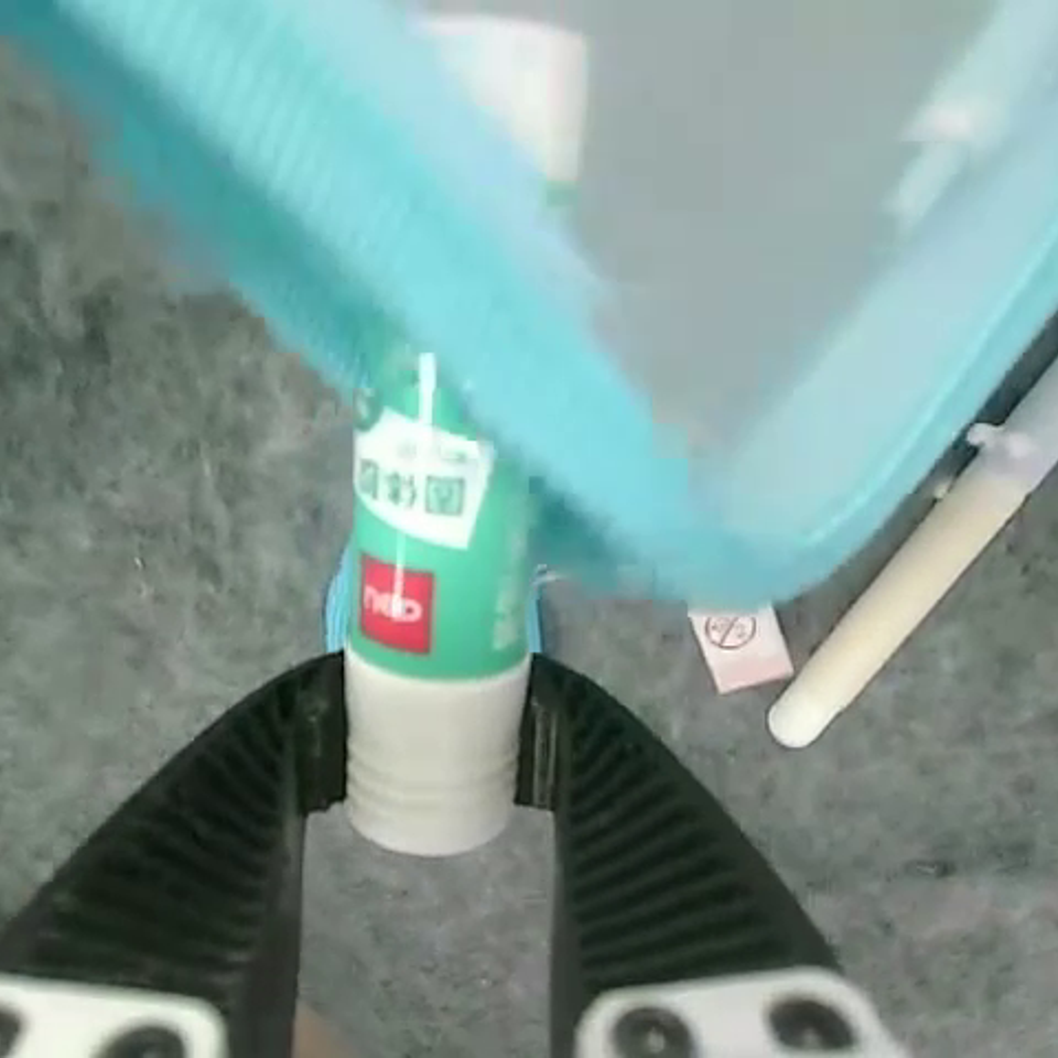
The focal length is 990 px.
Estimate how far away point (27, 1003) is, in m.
0.072
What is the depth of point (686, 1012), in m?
0.076
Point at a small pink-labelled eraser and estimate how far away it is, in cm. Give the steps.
Position in the image: (743, 644)
Opposite edges: (705, 652), (782, 635)
Span in the image = √((782 - 705)² + (652 - 635)²) = 79 px
Actual span ≈ 1.6 cm
Distance from the camera = focal length × actual span / span in the image = 990 × 1.6 / 79 = 20.1 cm
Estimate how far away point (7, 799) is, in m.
0.235
